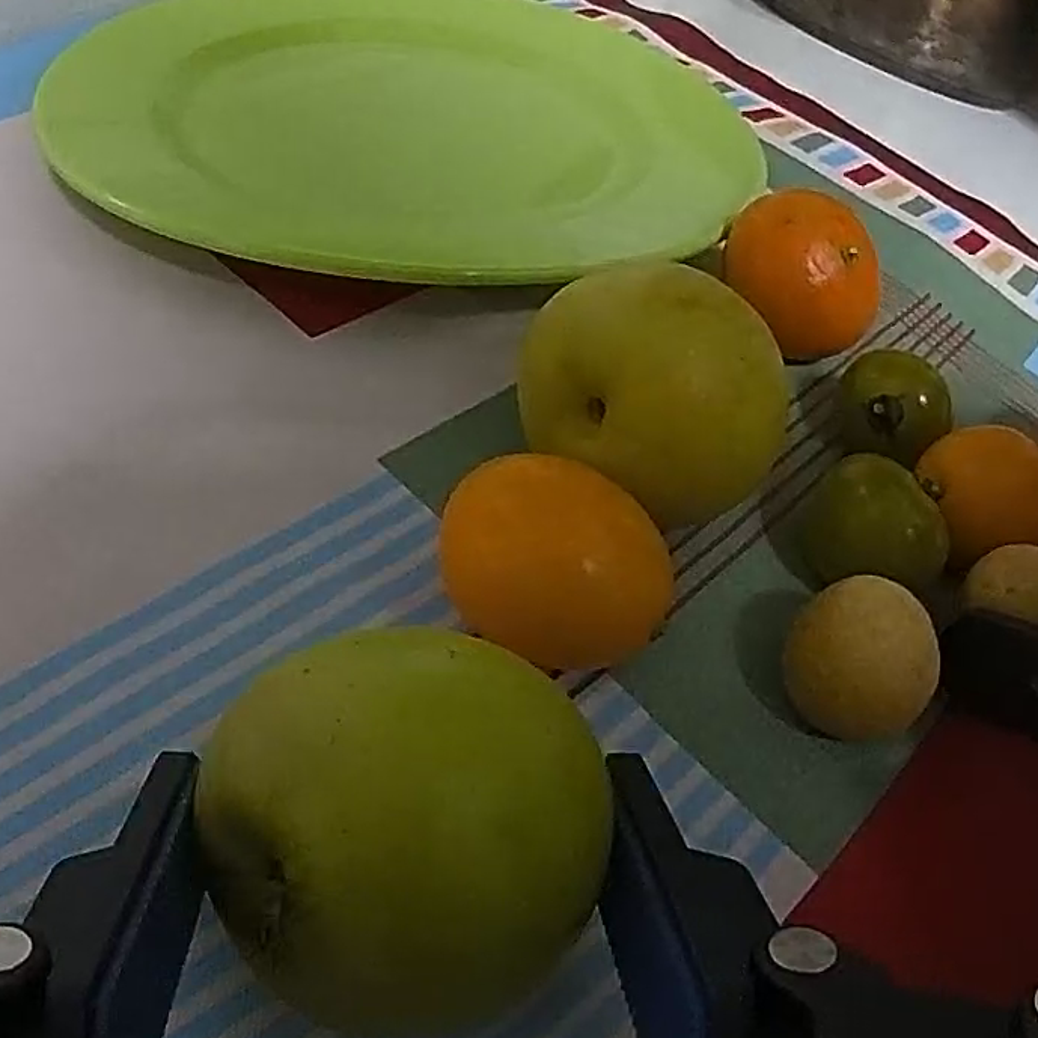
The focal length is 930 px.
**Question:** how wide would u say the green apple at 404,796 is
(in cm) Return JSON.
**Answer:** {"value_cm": 4.6}

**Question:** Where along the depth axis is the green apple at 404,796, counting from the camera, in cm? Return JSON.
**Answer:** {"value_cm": 8.7}

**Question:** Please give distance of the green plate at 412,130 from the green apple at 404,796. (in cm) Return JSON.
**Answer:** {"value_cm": 23.0}

